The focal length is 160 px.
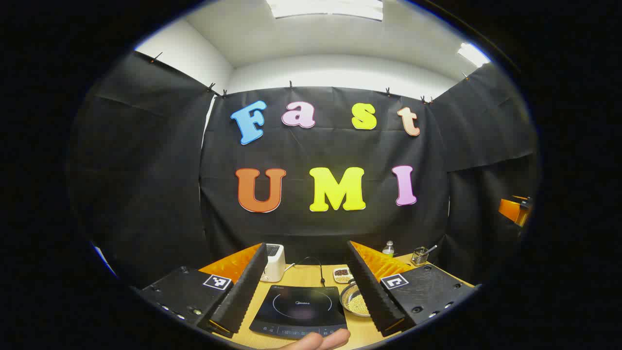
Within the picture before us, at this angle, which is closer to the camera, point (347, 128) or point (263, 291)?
point (263, 291)

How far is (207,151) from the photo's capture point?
34.22 inches

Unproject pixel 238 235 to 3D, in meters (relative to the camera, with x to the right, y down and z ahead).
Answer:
(-0.425, 0.400, 0.818)

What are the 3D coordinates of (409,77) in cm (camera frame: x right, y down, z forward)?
(104.5, -116.7, 101.7)

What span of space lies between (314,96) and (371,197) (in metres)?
0.822

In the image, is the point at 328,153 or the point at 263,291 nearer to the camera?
the point at 263,291

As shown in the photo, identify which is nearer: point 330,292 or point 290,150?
point 330,292

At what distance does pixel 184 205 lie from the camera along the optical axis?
67.1 cm

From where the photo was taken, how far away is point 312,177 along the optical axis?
864 mm

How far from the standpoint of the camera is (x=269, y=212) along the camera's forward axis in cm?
84.5

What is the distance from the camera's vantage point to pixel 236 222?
825 millimetres

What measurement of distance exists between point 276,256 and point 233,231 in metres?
0.436

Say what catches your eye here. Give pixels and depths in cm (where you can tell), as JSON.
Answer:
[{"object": "pot", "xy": [356, 301]}, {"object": "black induction cooktop", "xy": [301, 311]}, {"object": "wooden table", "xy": [301, 275], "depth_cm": 58.9}, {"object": "small dish", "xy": [342, 274], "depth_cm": 57.4}, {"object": "white toaster", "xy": [273, 262], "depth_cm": 50.4}]

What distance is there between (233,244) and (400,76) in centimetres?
215.8

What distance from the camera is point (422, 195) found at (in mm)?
803

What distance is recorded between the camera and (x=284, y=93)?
921 mm

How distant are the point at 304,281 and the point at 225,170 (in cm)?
82.0

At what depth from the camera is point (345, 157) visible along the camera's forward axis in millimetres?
893
